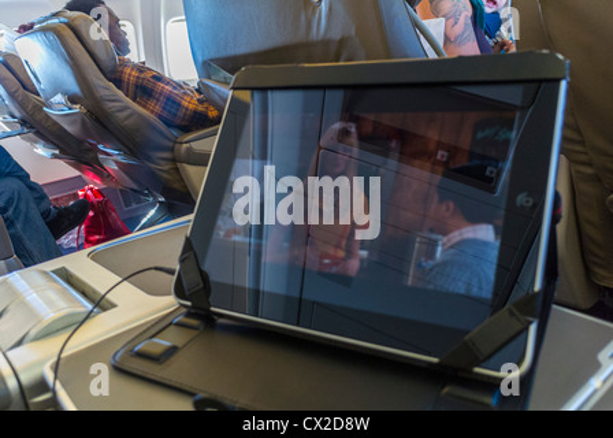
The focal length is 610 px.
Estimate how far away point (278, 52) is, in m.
1.423
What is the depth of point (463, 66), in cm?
97.5
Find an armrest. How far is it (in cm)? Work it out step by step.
Location: (196, 147)
Endpoints: (175, 159), (218, 129)
Span in the image = √((218 − 175)² + (159 − 129)²) = 52 px
True span ≈ 16.9 cm
Distance = focal length × true span / span in the image = 610 × 16.9 / 52 = 198.2 cm
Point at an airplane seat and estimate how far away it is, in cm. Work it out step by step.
Location: (110, 111)
Endpoints: (33, 29), (194, 200)
Span in the image = √((194 − 33)² + (200 − 29)²) = 235 px
True span ≈ 76.7 cm
Distance = focal length × true span / span in the image = 610 × 76.7 / 235 = 199.1 cm
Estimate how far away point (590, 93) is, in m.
1.209
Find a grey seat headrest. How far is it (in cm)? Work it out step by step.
Location: (88, 37)
Endpoints: (58, 11), (116, 65)
Span in the image = √((116 − 58)² + (65 − 11)²) = 79 px
True span ≈ 25.6 cm
Distance = focal length × true span / span in the image = 610 × 25.6 / 79 = 197.7 cm
